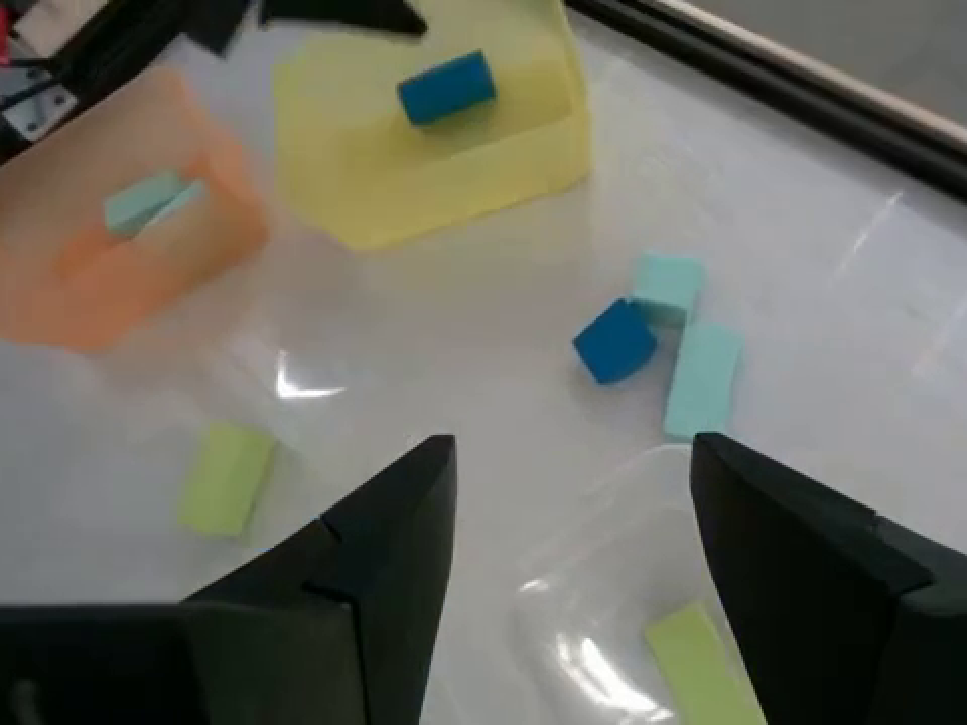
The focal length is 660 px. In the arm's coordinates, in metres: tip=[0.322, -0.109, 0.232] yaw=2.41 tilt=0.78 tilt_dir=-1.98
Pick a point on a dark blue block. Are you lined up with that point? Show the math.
Dark blue block: at (615, 343)
Where the gripper would land if lowered vertically: (692, 564)
Error right in the picture ≈ -0.029 m
Error up in the picture ≈ 0.111 m
Picture right, in the arm's axes = (cos(yaw), sin(yaw)) = (cos(2.41), sin(2.41)) = (-0.744, 0.668)
Picture up, in the arm's axes = (-sin(yaw), cos(yaw)) = (-0.668, -0.744)
Move = error right × picture right + error up × picture up = -0.029 × (-0.744, 0.668) + 0.111 × (-0.668, -0.744) = (-0.053, -0.102) m
Goal = tip + move = (0.322, -0.109) + (-0.053, -0.102) = (0.269, -0.211) m
Distance to move = √((-0.053)² + (-0.102)²) = 0.115 m
Lined up (within 0.02 m)? 0.115 ≥ 0.02, so no
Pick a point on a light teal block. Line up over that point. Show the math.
Light teal block: at (700, 403)
Where the gripper would land if lowered vertically: (692, 564)
Error right in the picture ≈ 0.010 m
Error up in the picture ≈ 0.077 m
Picture right, in the arm's axes = (cos(yaw), sin(yaw)) = (cos(2.41), sin(2.41)) = (-0.744, 0.668)
Picture up, in the arm's axes = (-sin(yaw), cos(yaw)) = (-0.668, -0.744)
Move = error right × picture right + error up × picture up = 0.010 × (-0.744, 0.668) + 0.077 × (-0.668, -0.744) = (-0.059, -0.051) m
Goal = tip + move = (0.322, -0.109) + (-0.059, -0.051) = (0.263, -0.160) m
Distance to move = √((-0.059)² + (-0.051)²) = 0.078 m
Lined up to begin with (within 0.02 m)? 0.078 ≥ 0.02, so no
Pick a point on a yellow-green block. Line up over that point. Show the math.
Yellow-green block: at (230, 474)
Where the gripper would land if lowered vertically: (692, 564)
Error right in the picture ≈ -0.249 m
Error up in the picture ≈ 0.050 m
Picture right, in the arm's axes = (cos(yaw), sin(yaw)) = (cos(2.41), sin(2.41)) = (-0.744, 0.668)
Picture up, in the arm's axes = (-sin(yaw), cos(yaw)) = (-0.668, -0.744)
Move = error right × picture right + error up × picture up = -0.249 × (-0.744, 0.668) + 0.050 × (-0.668, -0.744) = (0.152, -0.204) m
Goal = tip + move = (0.322, -0.109) + (0.152, -0.204) = (0.474, -0.313) m
Distance to move = √(0.152² + (-0.204)²) = 0.254 m
Lined up to begin with (within 0.02 m)? 0.254 ≥ 0.02, so no
